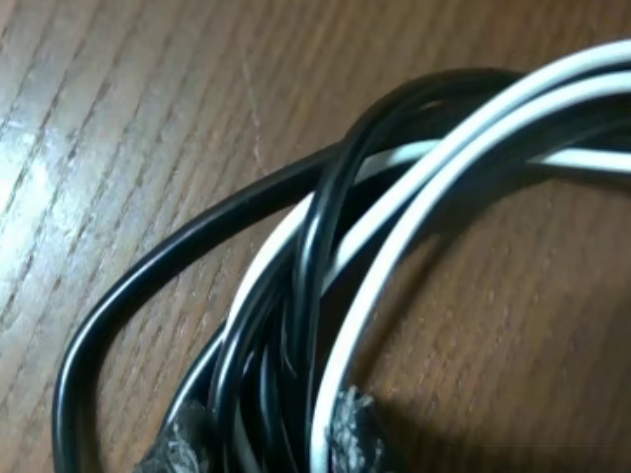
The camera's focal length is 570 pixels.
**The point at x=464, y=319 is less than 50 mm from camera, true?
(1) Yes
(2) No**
2

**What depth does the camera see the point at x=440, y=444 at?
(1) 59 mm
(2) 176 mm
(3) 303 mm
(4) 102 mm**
4

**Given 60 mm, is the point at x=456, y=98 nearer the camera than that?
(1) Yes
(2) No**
2

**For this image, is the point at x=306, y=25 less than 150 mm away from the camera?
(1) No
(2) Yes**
2

